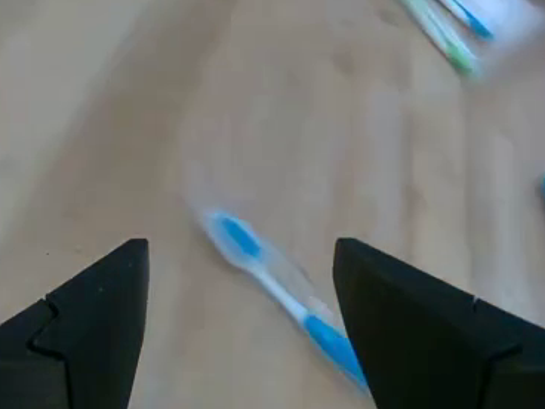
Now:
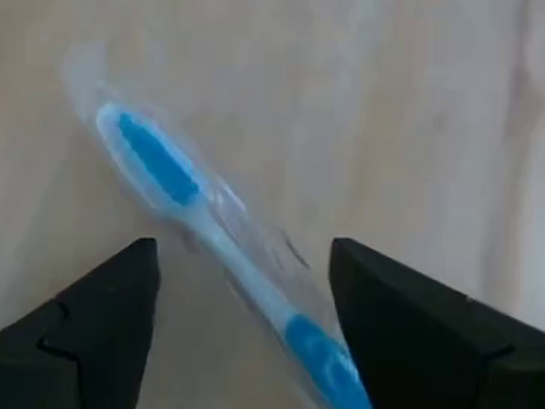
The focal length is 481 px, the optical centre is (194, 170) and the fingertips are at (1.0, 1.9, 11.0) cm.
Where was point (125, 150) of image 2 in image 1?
[222, 233]
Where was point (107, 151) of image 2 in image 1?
[211, 238]
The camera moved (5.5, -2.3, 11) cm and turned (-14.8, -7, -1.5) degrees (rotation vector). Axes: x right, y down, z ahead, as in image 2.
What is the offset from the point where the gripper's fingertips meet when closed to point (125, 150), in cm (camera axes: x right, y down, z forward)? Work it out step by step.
Match in image 1: (222, 233)
Lens distortion: small
Without the rotation = (222, 233) rotated by (14.8, 7, 1.5) degrees = (282, 109)
Parallax in x = 282 − 125 = 157 px
Pixels from centre = 282 − 194 = 88 px
Depth = (focal length × move right − pixels from centre × move ahead) / parallax = (481 × 5.5 − 88 × 11) / 157 = (2645.5 − 968) / 157 = 1677.5 / 157 = 10.7 cm
Right of the camera = (x − centre x) × depth / focal length = (125 − 194) × 10.7 / 481 = -1.5 cm
Down from the camera = (y − centre y) × depth / focal length = (150 − 170) × 10.7 / 481 = -0.4 cm
Offset = (right, down, depth) − fingertips = (-1.5, -0.4, 10.7) − (1.0, 1.9, 11.0) = (-2.5, -2.3, -0.3) cm
Between the fingers? no
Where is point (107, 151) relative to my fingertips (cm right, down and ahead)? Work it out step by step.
Match in image 1: (211, 238)
Lens distortion: small
Without the rotation = (211, 238) rotated by (14.8, 7, 1.5) degrees = (270, 114)
Parallax in x = 270 − 107 = 163 px
Pixels from centre = 270 − 194 = 76 px
Depth = (focal length × move right − pixels from centre × move ahead) / parallax = (481 × 5.5 − 76 × 11) / 163 = (2645.5 − 836) / 163 = 1809.5 / 163 = 11.1 cm
Right of the camera = (x − centre x) × depth / focal length = (107 − 194) × 11.1 / 481 = -2.0 cm
Down from the camera = (y − centre y) × depth / focal length = (151 − 170) × 11.1 / 481 = -0.4 cm
Offset = (right, down, depth) − fingertips = (-2.0, -0.4, 11.1) − (1.0, 1.9, 11.0) = (-3.0, -2.3, 0.1) cm
Between the fingers? no
